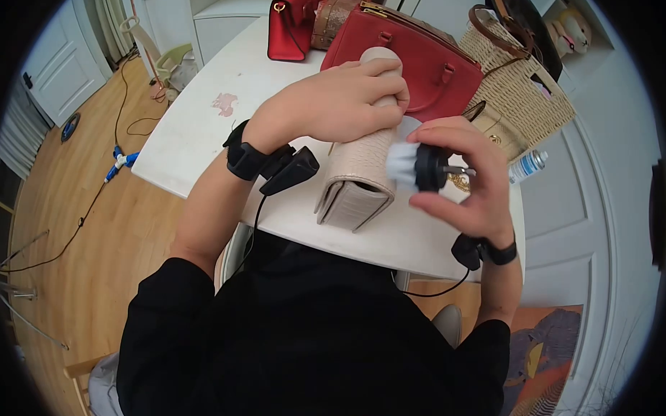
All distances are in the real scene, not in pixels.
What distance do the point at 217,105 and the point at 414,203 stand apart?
396 millimetres

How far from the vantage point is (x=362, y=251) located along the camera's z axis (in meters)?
0.326

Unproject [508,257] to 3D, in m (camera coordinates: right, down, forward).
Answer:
(0.217, 0.059, 0.204)

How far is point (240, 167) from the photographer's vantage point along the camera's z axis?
18.7 centimetres

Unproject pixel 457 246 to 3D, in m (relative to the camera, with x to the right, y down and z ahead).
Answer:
(0.150, 0.045, 0.234)

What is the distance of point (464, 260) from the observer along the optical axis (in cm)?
23.8

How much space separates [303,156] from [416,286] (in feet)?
3.947

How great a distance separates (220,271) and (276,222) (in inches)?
11.67

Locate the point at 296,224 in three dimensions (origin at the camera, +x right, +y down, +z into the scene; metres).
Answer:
(-0.052, 0.024, 0.316)

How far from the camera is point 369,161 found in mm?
181

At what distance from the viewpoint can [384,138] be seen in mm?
193

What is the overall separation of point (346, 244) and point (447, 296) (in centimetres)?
112.5

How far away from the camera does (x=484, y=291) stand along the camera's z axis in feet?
0.995

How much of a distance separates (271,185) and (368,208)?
0.108 metres

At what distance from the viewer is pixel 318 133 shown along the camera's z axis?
0.178 m

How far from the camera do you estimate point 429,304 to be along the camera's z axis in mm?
1120

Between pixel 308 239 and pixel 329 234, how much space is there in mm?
32

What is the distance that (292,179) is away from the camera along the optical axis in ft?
0.753
